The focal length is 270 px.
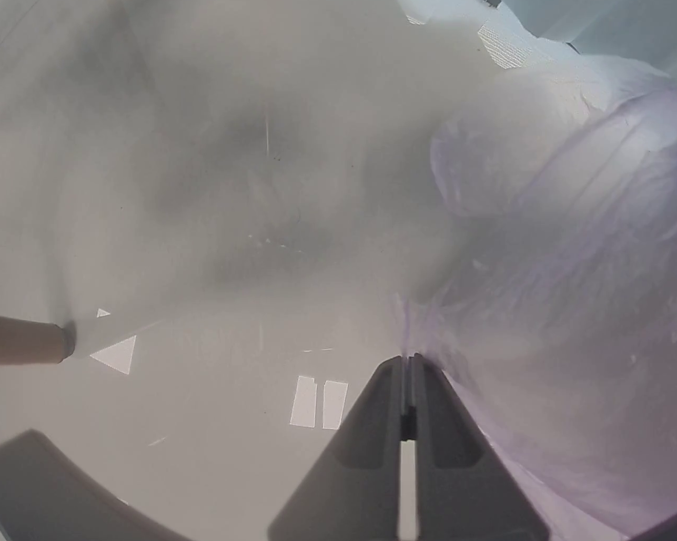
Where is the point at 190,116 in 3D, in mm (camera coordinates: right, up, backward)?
(-127, 117, -193)

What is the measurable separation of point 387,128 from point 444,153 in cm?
5.9

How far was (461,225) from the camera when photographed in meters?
0.22

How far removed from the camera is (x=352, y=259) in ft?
0.66

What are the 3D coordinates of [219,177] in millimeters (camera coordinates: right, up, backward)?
(-91, 65, -193)

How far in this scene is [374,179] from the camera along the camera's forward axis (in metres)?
0.21

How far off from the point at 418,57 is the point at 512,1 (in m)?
0.22

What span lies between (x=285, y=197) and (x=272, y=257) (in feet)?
0.15

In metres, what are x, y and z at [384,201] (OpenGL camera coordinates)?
(0.036, 0.054, -0.210)

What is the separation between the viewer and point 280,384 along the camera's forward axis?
186 mm

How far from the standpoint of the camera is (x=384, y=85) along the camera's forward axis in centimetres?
22.1

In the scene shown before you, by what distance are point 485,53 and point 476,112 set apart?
0.12 m

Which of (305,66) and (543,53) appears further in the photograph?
(543,53)

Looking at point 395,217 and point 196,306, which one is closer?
point 196,306

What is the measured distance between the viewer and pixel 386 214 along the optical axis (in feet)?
0.69

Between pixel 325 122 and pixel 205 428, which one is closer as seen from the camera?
pixel 205 428

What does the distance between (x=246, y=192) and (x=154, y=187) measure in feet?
0.24

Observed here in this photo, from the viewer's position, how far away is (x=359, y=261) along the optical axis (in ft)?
0.67

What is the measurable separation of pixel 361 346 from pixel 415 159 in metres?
0.16

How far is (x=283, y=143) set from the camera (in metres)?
0.20

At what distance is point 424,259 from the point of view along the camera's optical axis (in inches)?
8.35
